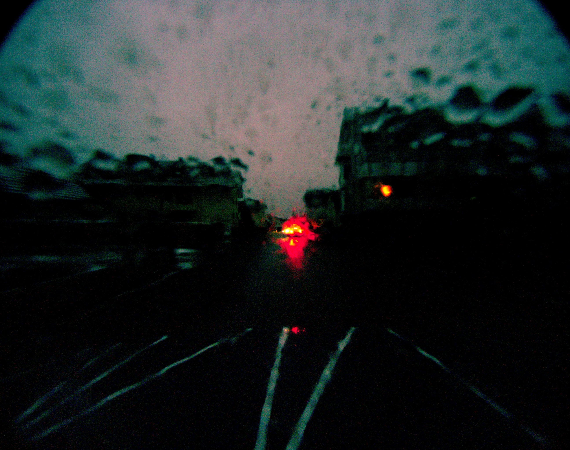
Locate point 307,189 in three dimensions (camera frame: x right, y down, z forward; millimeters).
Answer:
(5127, -8935, 47756)

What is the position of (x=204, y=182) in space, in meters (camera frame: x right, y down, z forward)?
(-9.85, -5.36, 24.04)

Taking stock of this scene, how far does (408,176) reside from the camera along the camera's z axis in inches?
646

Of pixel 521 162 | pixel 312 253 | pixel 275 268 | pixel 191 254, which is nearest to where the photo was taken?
pixel 275 268

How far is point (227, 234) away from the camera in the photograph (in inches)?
850

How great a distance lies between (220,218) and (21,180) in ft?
50.2

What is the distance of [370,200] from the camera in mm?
16012

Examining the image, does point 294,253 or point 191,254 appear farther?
point 294,253

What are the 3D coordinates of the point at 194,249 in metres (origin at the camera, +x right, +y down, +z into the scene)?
(-5.38, 1.33, 11.83)

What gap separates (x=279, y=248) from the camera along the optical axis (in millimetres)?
14992

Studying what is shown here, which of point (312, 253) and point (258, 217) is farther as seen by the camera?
point (258, 217)

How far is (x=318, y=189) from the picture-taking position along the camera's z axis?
47.7 meters

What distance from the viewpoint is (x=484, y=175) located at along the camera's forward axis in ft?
52.8

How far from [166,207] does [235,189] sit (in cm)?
879

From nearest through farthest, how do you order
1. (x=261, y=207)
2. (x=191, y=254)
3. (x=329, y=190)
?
(x=191, y=254) → (x=329, y=190) → (x=261, y=207)

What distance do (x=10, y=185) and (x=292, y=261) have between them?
20.3 meters

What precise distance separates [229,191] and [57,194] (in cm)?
1464

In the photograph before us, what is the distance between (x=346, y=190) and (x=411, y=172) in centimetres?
641

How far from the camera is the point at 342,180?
74.4 feet

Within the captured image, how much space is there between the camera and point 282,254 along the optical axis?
1117cm

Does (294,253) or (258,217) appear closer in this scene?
(294,253)

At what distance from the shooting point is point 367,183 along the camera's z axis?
56.3 feet

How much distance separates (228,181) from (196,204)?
185 inches
